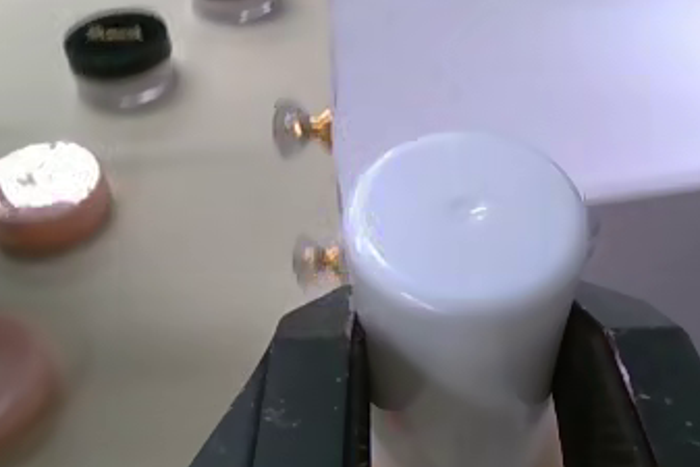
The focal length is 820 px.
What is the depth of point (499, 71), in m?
0.21
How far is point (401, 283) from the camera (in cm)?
7.8
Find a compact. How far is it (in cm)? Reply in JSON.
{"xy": [119, 52], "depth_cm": 40.6}
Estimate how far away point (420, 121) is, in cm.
19.6
